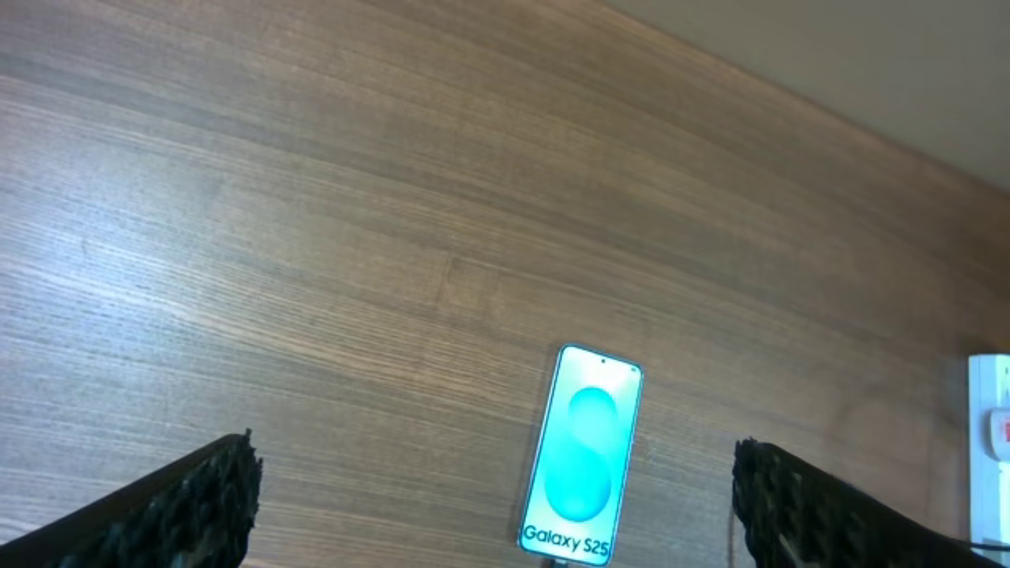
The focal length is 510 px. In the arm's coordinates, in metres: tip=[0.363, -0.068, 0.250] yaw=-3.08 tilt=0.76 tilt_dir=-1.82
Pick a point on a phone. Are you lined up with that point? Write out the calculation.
Phone: pixel (587, 431)
Where the gripper would land if lowered straight down: (391, 430)
Gap right in the image ≈ 0.141 m
Gap up in the image ≈ 0.000 m
Image right, in the arm's axes = (cos(yaw), sin(yaw)) = (cos(-3.08), sin(-3.08)) = (-0.998, -0.062)
Image up, in the arm's axes = (-sin(yaw), cos(yaw)) = (0.062, -0.998)
Move = gap right × image right + gap up × image up = 0.141 × (-0.998, -0.062) + 0.000 × (0.062, -0.998) = (-0.141, -0.009) m
New position = tip + move = (0.363, -0.068) + (-0.141, -0.009) = (0.222, -0.077) m
Length of the move = √((-0.141)² + (-0.009)²) = 0.141 m
Lined up (within 0.02 m)? 0.141 ≥ 0.02, so no
